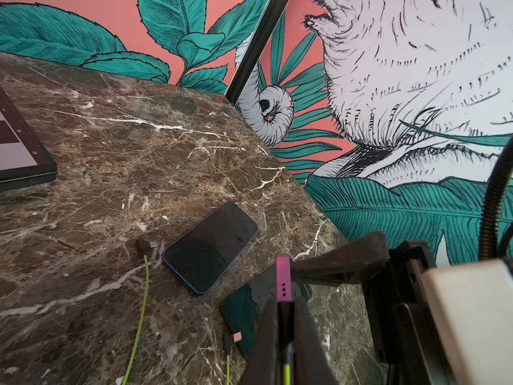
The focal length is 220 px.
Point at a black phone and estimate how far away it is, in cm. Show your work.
Pixel: (198, 257)
Edge pixels: (193, 227), (230, 263)
Size in pixels = sqrt((230 - 193)^2 + (263 - 227)^2) = 52 px
True size ≈ 7.1 cm
Distance = focal length * true size / size in pixels = 220 * 7.1 / 52 = 30.0 cm
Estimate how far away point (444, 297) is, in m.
0.07
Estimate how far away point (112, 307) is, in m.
0.21
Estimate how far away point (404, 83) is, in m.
0.49
